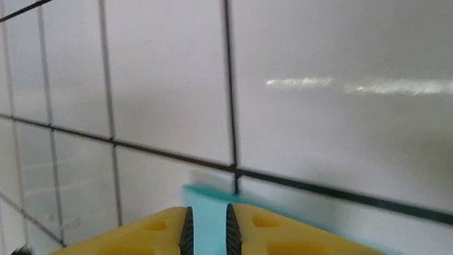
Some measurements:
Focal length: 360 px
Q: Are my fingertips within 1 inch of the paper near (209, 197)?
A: No.
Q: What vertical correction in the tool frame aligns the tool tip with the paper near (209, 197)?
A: Down: 42 mm.
